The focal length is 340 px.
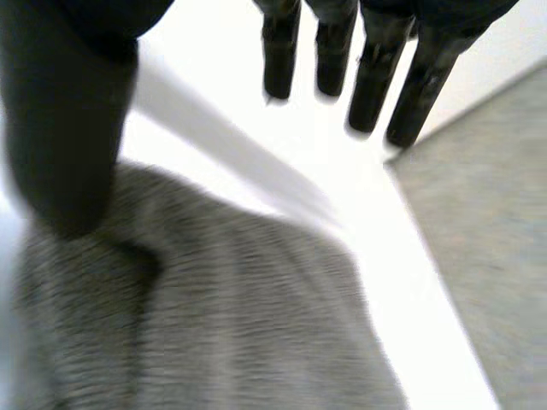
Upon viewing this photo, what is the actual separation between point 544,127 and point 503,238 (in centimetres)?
24.0

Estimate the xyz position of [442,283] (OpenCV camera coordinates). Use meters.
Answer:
(0.344, 0.162, 0.670)

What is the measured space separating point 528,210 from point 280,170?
1.697ft

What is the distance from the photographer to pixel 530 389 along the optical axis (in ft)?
1.693

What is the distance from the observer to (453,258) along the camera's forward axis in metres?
0.680

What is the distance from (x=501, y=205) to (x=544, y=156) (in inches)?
4.64

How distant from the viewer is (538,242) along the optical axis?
0.584 m

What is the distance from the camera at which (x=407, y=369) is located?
15.04 inches

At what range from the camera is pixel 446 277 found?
67.3 cm

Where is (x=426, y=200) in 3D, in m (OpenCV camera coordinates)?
(0.361, -0.004, 0.778)

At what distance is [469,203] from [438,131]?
223 mm

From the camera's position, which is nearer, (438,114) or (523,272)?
(523,272)

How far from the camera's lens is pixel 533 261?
0.578 metres

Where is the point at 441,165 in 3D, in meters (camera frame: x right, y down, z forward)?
(0.402, -0.087, 0.787)

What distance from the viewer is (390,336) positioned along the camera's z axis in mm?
396

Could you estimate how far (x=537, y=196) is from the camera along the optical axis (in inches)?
24.23

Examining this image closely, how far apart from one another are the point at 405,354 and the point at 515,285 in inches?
12.96

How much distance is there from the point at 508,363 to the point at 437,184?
0.380 m

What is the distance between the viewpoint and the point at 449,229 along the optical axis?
0.710 metres
